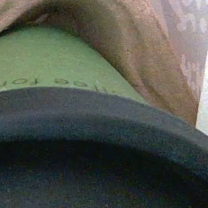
<question>Distance from camera to the point at 183,42 minus distance to the point at 40,202: what is it? Round it. Tell me briefly.</question>
<answer>by 5 inches</answer>
<question>Distance from camera to the point at 185,22 minus distance to the point at 30,81: what is it? Round it. Tell me briefly.</question>
<answer>by 4 inches</answer>
<question>Distance from camera to the point at 198,69 minus distance to the black lid located at 44,204: what is it? Round it. Tell me briefly.</question>
<answer>by 5 inches</answer>
<question>The point at 153,30: less than 2.7 inches from camera? Write 1 for yes and 0 for no.</question>
<answer>0</answer>
<question>How far back from the lens is the point at 113,4? Round it. Tell me briefly.</question>
<answer>Somewhere near 5 inches.</answer>
<question>Distance from the black lid located at 44,204 to the point at 183,42? Round it. Tell me briefly.</question>
<answer>~5 inches</answer>
<question>Work out how far the point at 198,69 is from the point at 185,22. Round it. Answer in a sentence.</question>
<answer>I get 1 inch.</answer>
